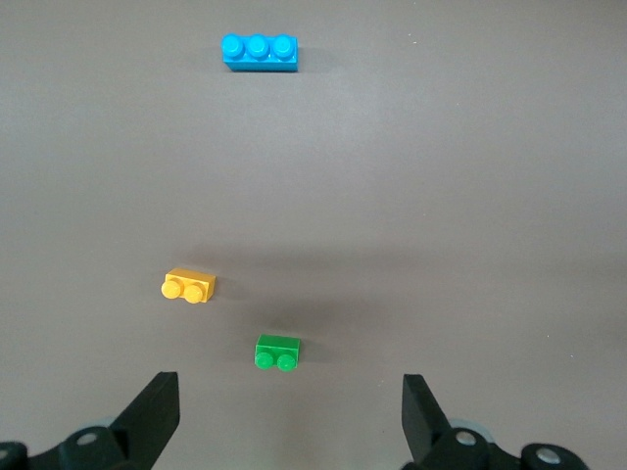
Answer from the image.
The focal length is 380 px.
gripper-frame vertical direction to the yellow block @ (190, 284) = down
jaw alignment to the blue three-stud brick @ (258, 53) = left by 6 cm, then up by 26 cm
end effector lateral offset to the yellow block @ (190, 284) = left by 17 cm
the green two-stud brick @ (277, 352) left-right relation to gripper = left
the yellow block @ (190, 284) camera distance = 53 cm
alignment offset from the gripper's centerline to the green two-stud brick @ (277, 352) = left by 5 cm, then down by 13 cm
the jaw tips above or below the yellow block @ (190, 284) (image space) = below
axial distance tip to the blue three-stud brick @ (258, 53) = 32 cm
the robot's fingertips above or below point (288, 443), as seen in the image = above
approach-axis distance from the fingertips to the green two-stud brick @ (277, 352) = 37 cm
